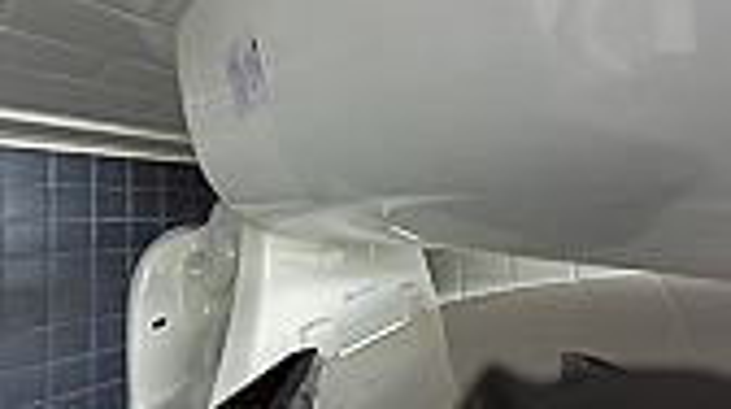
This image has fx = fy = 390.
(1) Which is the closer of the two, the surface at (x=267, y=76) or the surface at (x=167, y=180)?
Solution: surface at (x=267, y=76)
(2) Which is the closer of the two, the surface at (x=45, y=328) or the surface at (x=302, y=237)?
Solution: surface at (x=302, y=237)
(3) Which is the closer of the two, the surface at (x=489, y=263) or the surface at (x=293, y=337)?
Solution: surface at (x=293, y=337)
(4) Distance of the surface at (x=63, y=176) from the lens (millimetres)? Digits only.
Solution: 580
